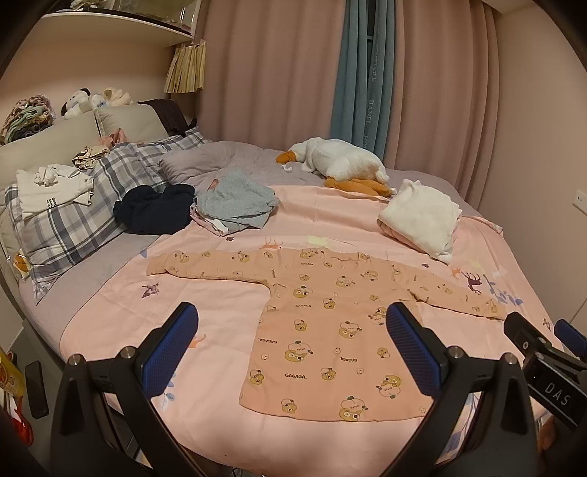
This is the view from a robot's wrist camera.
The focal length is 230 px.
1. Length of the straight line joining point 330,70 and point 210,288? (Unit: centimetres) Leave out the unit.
137.3
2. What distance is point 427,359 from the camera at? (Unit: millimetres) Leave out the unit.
65
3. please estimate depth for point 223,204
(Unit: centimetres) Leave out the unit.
69.2
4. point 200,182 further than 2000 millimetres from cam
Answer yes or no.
No.
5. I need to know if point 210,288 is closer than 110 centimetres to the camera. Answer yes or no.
Yes.
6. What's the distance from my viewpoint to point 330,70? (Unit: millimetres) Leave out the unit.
1092
